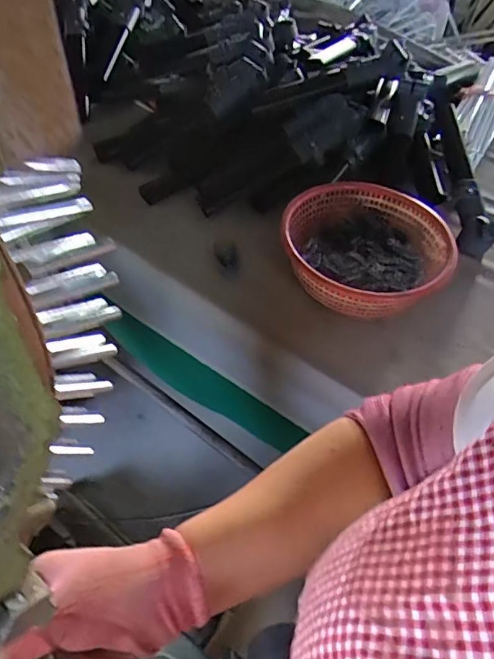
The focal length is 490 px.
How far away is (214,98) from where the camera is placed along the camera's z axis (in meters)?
1.162

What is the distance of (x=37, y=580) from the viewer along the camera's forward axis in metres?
0.203

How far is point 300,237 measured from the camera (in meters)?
0.956

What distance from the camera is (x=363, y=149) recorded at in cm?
107.4

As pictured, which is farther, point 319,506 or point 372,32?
point 372,32

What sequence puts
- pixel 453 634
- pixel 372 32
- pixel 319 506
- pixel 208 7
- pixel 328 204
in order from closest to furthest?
pixel 453 634, pixel 319 506, pixel 328 204, pixel 372 32, pixel 208 7

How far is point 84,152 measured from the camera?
106.0 centimetres

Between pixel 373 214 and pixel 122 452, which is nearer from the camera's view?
pixel 373 214

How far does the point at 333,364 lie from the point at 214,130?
649 mm

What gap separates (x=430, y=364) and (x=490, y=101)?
0.892 meters

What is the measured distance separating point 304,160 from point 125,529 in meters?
1.016

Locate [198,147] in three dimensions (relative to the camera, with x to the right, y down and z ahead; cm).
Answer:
(-10.8, -40.7, 110.5)

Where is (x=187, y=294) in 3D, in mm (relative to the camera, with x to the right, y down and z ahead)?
(-108, -64, 898)

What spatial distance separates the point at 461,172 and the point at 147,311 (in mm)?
814

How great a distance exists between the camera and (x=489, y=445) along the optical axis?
221mm

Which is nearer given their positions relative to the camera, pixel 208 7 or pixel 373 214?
pixel 373 214

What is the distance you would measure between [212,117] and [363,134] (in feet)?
1.166

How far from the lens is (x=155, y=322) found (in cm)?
102.3

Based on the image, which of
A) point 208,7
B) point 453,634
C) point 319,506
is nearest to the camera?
point 453,634

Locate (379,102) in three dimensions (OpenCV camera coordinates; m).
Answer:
(0.300, -0.515, 1.117)

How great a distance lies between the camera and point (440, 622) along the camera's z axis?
191mm

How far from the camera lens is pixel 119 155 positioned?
1.074m

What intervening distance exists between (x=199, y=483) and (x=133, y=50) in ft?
3.950
